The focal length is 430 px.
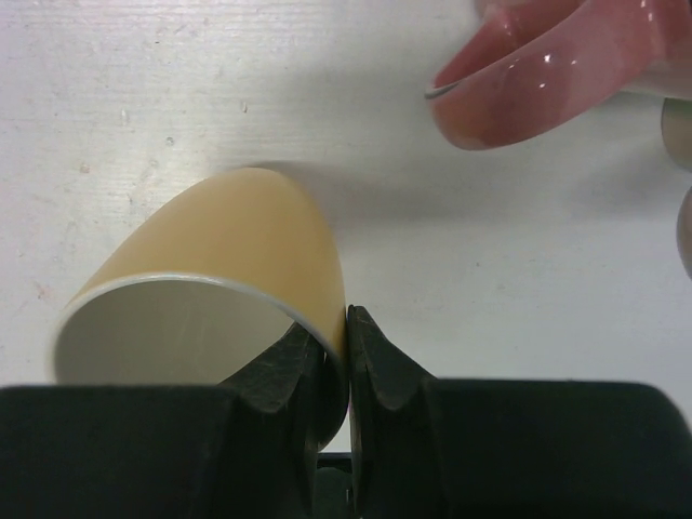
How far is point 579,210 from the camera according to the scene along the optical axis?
21.4cm

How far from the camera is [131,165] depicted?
19.7cm

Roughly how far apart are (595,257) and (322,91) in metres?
0.17

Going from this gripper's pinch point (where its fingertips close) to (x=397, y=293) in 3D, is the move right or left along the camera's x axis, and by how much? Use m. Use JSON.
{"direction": "right", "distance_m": 0.032}

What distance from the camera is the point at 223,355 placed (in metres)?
0.16

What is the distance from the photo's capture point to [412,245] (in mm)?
220

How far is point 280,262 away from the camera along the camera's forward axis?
10.9cm

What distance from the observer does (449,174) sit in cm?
20.4

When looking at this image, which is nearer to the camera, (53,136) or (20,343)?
(53,136)

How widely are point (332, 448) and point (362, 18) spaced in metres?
0.25

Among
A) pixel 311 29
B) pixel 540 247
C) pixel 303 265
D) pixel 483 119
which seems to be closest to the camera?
pixel 483 119

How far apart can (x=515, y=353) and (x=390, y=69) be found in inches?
6.94

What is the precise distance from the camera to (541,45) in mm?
82

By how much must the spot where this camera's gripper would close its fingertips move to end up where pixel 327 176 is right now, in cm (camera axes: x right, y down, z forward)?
(-0.5, -5.7, 5.3)

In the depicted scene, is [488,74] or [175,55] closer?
[488,74]

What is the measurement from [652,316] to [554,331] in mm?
58

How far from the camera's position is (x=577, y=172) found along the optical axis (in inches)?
8.09

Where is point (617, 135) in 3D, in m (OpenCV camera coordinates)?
(0.129, -0.058, 0.198)

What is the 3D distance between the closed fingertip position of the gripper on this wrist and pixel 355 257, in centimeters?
7.6

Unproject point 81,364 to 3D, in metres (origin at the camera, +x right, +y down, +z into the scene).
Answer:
(-0.070, 0.028, 0.112)

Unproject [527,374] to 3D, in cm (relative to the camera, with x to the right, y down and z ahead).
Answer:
(11.4, 7.2, 26.3)

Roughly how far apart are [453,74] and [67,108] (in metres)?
0.16

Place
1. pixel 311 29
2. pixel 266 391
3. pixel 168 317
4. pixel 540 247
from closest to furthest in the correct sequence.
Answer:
pixel 266 391
pixel 168 317
pixel 311 29
pixel 540 247

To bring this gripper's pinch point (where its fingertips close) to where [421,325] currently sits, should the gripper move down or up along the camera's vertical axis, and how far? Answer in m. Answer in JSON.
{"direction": "down", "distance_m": 0.020}

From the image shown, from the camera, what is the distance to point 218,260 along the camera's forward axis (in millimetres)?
99

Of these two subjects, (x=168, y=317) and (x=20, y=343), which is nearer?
(x=168, y=317)
